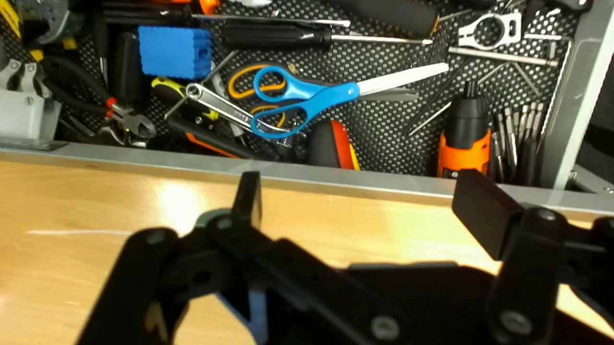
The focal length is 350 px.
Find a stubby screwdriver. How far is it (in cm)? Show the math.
Pixel: (243, 35)
Edges: (221, 35), (404, 38)
Size in pixels = √((404 − 221)² + (38 − 35)²) = 183 px
Real size ≈ 19.1 cm
Distance = focal length × real size ÷ size in pixels = 350 × 19.1 ÷ 183 = 36.5 cm
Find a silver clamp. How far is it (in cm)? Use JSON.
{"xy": [510, 20], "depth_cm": 33.8}
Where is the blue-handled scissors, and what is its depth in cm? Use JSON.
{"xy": [323, 96], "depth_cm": 38.6}
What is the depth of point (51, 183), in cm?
35.4
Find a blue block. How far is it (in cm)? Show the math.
Pixel: (175, 47)
Edges: (140, 51), (211, 54)
Size in pixels = √((211 − 140)² + (54 − 51)²) = 71 px
Real size ≈ 7.2 cm
Distance = focal length × real size ÷ size in pixels = 350 × 7.2 ÷ 71 = 35.5 cm
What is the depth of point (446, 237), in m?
0.28
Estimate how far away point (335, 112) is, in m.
0.41
